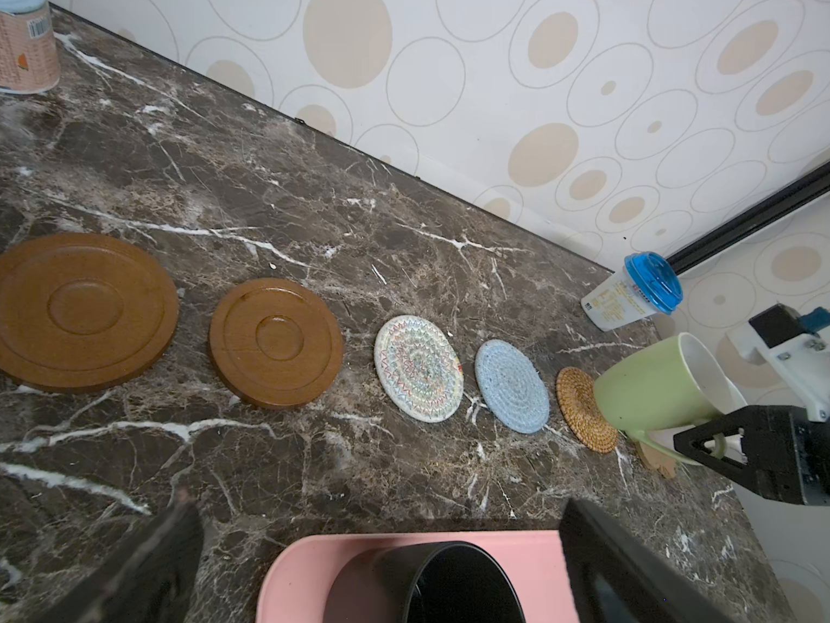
> Is there more horizontal room between the light green cup and the left edge of the photo than between it and the right edge?
Yes
> In the picture, is moving to the light green cup from the centre a move away from or towards the right edge?
Towards
